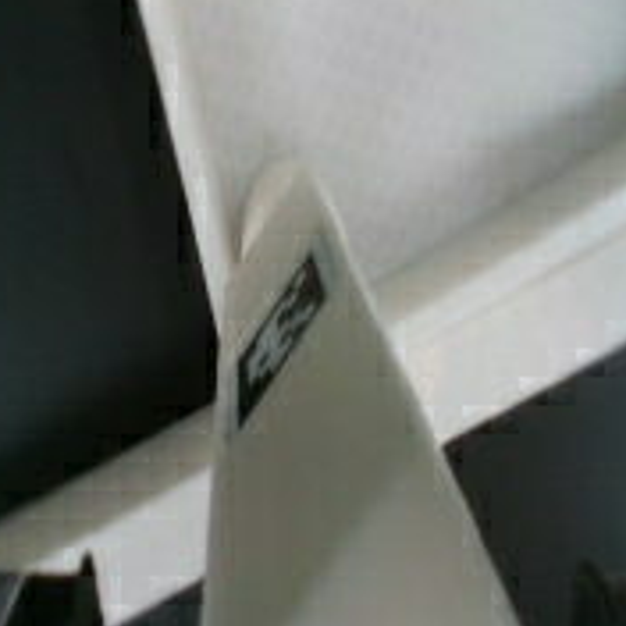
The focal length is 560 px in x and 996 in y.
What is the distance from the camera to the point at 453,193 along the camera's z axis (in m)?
0.198

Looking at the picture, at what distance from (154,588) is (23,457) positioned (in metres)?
0.060

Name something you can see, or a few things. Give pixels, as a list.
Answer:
- leg (321, 457)

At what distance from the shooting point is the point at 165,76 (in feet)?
0.516

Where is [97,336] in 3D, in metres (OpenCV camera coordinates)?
(-0.075, 0.005, 0.194)

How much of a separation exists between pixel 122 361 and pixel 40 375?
28 millimetres

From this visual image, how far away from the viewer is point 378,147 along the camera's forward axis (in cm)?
19.3

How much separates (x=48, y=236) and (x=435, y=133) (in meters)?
0.133

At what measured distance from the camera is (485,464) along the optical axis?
0.219 metres

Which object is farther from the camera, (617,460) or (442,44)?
(617,460)

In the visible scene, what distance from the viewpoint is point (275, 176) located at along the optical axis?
0.184 metres

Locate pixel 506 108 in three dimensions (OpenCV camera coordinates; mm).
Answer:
(66, -40, 195)

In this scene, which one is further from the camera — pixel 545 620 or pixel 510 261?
pixel 545 620

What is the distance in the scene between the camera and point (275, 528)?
0.075m

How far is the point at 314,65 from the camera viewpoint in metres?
0.186

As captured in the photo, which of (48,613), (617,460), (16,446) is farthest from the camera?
(617,460)

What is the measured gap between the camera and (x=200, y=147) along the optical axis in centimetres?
16.8

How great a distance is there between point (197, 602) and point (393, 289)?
101 millimetres
